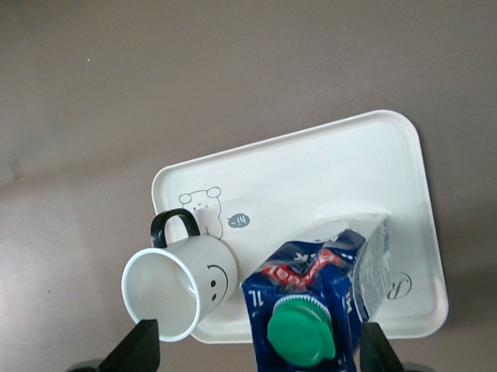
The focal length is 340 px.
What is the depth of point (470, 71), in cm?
29.3
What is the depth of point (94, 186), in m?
0.47
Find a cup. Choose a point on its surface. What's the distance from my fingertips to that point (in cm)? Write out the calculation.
Where the fingertips would meet: at (263, 330), depth ≈ 16.4 cm
Cup: at (175, 282), depth ≈ 41.6 cm
Ahead = object depth − fingertip depth = 41.6 − 16.4 = 25.2 cm
Right of the fingertips ≈ -12.3 cm
Down from the fingertips ≈ 3.3 cm
Straight-line distance = √(ahead² + right² + down²) = √(25.2² + (-12.3)² + 3.3²) = 28.2 cm
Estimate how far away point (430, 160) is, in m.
0.32
